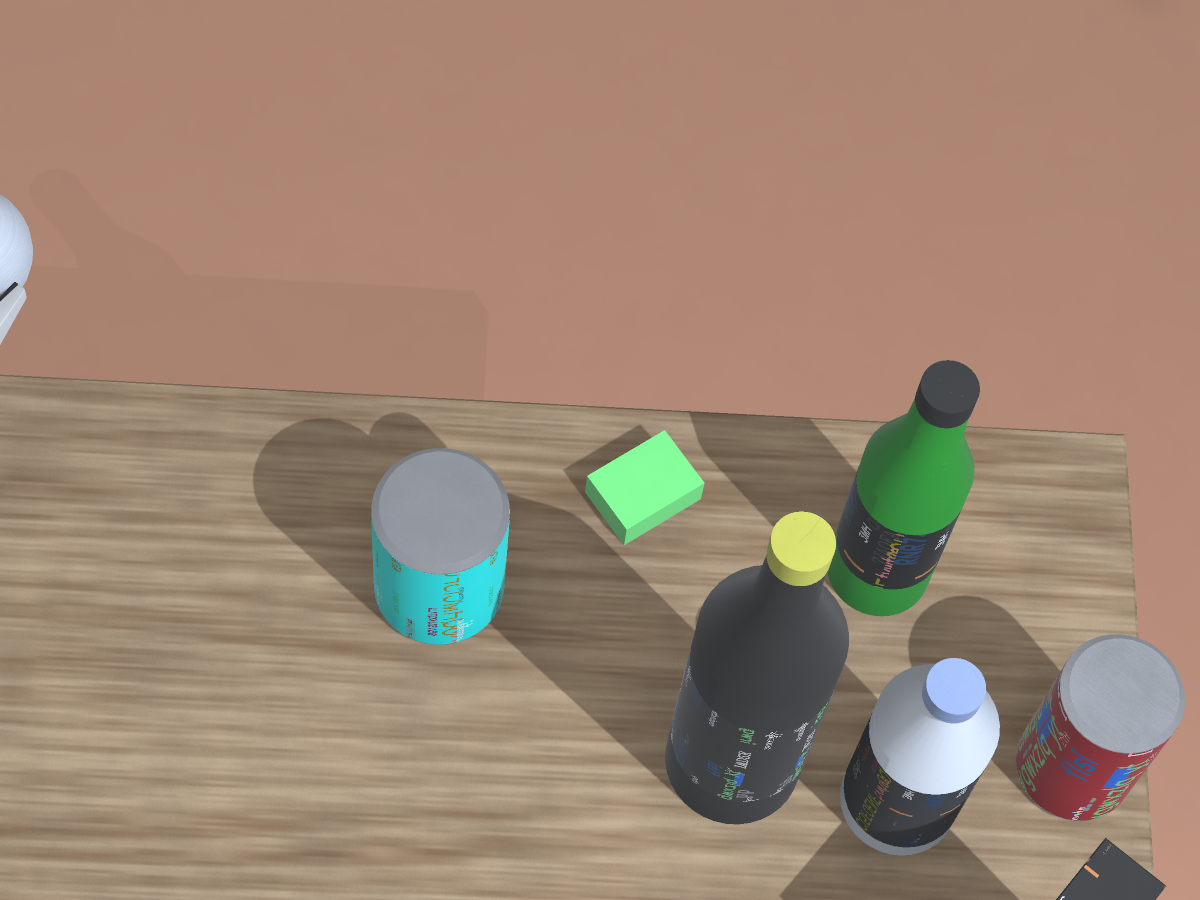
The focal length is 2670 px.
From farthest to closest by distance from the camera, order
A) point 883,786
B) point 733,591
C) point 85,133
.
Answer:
point 85,133, point 883,786, point 733,591

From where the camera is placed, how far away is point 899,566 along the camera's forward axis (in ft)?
4.808

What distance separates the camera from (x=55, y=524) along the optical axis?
1.523m

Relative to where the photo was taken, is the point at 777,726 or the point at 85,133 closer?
the point at 777,726

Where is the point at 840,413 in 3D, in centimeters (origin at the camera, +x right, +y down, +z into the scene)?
(23.9, -3.6, 265.2)

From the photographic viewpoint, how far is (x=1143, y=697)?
138.7cm

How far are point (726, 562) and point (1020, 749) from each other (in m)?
0.198

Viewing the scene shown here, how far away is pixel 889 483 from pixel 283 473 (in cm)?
36.6

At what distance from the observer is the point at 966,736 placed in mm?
1344

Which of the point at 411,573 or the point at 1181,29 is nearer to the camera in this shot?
the point at 411,573

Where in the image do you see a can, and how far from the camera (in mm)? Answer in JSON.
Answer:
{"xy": [1099, 727], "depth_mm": 1379}

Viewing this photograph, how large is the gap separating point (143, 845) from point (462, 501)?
0.840ft

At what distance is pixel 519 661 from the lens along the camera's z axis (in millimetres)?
1505

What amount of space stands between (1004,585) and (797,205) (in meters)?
1.255

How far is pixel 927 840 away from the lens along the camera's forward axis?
1450 mm

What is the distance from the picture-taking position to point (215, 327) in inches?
104.33

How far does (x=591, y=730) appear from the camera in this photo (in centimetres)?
149.0

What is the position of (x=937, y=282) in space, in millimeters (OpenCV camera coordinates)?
(345, -171, 2725)
